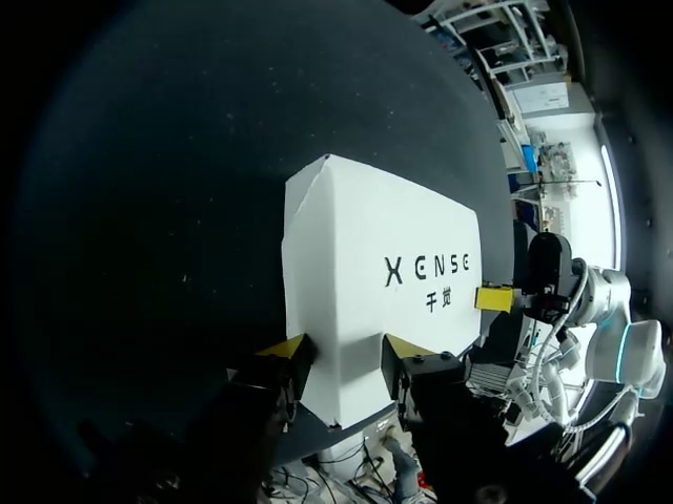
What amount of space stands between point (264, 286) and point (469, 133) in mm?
424

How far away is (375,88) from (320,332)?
222mm

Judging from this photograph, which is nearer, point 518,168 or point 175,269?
point 175,269

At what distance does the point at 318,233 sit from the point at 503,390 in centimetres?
200.3

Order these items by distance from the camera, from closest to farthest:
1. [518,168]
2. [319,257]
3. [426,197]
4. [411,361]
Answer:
1. [411,361]
2. [319,257]
3. [426,197]
4. [518,168]

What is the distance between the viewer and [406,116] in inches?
7.82

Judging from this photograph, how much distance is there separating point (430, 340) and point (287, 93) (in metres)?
0.21

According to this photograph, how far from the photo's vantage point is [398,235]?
0.407 feet

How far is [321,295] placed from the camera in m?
0.10

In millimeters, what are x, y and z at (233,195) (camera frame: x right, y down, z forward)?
(-61, -35, 107)

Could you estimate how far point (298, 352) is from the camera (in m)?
0.09

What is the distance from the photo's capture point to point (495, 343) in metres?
0.94

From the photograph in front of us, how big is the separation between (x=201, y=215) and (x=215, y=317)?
0.179ft

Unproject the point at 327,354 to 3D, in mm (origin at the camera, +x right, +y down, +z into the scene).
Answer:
(-9, 47, 102)

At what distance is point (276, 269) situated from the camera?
123 millimetres

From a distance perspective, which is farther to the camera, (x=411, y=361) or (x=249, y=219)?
(x=249, y=219)

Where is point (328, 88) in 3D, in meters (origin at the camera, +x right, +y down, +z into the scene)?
(-0.014, -0.139, 0.140)

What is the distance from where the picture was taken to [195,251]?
0.312ft

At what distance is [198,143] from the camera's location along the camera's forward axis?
0.09 meters

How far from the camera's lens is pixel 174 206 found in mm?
86

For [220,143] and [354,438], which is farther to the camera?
[354,438]

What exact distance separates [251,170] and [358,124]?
9.9cm

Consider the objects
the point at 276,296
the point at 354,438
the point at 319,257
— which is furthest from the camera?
the point at 354,438
